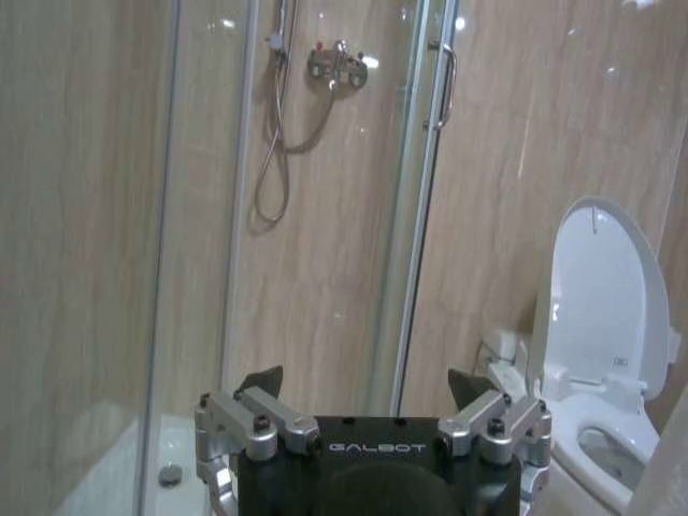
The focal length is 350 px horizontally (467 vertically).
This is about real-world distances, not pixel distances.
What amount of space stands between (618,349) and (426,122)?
85.5 centimetres

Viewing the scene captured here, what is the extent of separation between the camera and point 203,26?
1.19 meters

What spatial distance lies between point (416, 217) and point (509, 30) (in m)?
0.81

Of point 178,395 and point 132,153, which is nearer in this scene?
point 132,153

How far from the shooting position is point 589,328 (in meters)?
1.12

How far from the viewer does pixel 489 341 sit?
1.29 m

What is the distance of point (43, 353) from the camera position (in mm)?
776

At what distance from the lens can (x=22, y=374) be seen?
28.41 inches

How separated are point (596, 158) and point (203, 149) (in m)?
1.49

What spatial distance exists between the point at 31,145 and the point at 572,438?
4.584 ft

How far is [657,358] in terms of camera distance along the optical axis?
110.3 cm

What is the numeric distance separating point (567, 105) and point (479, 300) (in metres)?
0.66

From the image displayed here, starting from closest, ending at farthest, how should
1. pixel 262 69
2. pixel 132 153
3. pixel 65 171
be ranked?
pixel 65 171 → pixel 132 153 → pixel 262 69

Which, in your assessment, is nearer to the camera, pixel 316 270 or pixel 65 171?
pixel 65 171

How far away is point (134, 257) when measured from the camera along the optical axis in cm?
111.5

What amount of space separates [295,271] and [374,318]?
32.5cm

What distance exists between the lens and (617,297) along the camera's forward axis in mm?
1136

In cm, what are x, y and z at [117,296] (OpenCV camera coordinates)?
(-70.4, 8.0, 104.3)

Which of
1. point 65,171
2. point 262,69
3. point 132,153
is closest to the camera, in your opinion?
point 65,171

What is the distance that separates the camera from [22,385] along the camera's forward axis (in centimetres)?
72.4

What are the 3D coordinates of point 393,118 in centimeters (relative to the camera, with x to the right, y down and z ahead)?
(15.3, -38.9, 128.3)

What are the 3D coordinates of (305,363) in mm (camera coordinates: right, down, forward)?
(-173, 289, 1314)
